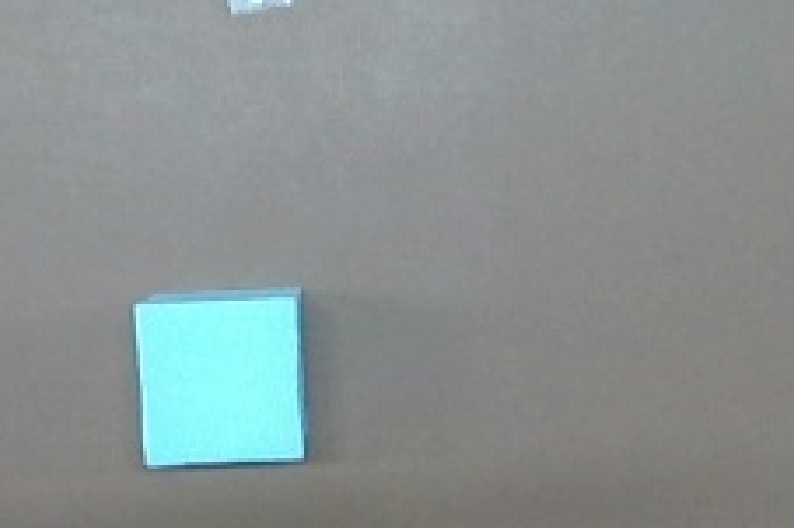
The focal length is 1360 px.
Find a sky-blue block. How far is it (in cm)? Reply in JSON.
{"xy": [215, 351], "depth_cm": 49.1}
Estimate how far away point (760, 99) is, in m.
0.52
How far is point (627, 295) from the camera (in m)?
0.54
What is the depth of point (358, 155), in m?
0.53
